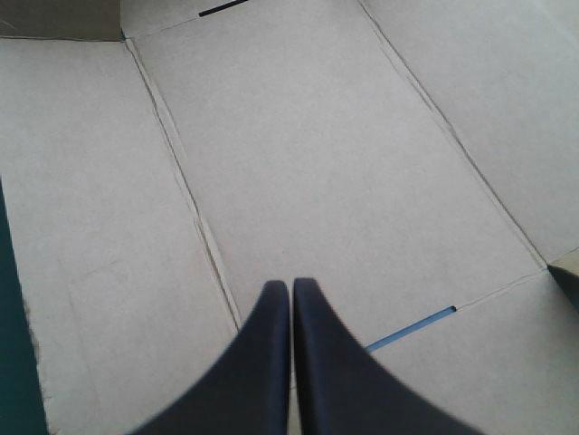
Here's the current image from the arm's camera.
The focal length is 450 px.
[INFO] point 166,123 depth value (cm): 31.9
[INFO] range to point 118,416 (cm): 24.4
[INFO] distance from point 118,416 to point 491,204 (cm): 25.0
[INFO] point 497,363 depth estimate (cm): 24.5
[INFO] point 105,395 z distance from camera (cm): 24.9
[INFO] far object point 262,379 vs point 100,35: point 100,35
